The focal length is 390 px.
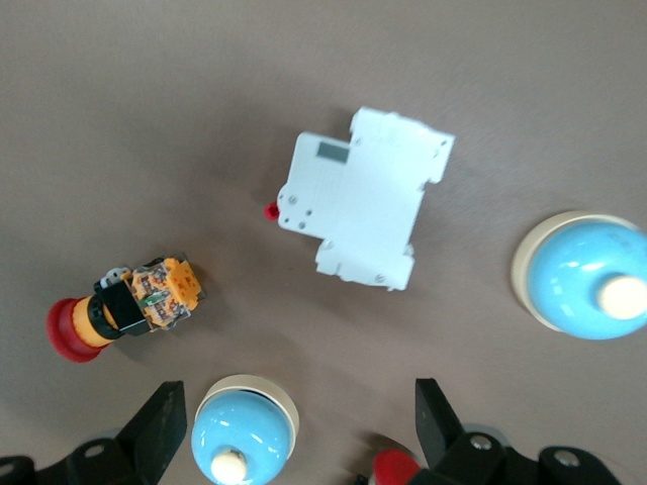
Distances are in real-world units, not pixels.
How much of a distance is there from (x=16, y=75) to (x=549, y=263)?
0.294 metres

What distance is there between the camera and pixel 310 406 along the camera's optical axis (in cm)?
24.3

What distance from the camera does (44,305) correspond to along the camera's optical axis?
243 millimetres

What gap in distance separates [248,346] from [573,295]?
17.6cm

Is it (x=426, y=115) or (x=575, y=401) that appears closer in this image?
(x=426, y=115)

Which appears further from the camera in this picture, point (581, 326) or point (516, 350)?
point (516, 350)

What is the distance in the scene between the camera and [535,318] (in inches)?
8.47

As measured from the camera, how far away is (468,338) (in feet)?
0.727

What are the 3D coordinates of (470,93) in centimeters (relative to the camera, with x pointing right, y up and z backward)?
(7.2, 7.5, -19.2)

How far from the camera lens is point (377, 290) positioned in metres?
0.220

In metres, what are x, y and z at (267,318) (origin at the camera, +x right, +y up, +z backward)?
(-0.035, -0.044, -0.231)

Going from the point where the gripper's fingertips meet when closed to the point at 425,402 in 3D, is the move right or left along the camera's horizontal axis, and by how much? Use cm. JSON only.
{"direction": "right", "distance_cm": 4.5}

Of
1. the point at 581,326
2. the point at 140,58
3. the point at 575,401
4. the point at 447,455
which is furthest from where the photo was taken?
the point at 575,401

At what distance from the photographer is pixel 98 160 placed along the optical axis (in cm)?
21.8

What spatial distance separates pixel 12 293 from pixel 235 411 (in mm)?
161

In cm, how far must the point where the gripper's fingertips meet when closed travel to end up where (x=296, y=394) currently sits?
8.5

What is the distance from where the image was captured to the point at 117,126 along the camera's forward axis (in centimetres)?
21.3

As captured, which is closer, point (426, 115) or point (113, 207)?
point (426, 115)

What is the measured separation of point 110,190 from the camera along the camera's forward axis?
222mm

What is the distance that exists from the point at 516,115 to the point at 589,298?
0.093 metres

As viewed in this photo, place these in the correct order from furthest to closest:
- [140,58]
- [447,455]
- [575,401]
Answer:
[575,401] > [140,58] > [447,455]

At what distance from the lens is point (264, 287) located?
227 millimetres

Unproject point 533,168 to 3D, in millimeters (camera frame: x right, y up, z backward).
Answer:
(106, 39, -198)

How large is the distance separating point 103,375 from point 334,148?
0.211 m

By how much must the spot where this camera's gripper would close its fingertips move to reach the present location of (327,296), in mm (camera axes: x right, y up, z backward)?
(12, 30, -61)

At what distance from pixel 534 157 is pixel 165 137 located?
0.194 meters

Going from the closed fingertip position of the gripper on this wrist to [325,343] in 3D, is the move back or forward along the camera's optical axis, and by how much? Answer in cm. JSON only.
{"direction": "forward", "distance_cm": 6.8}
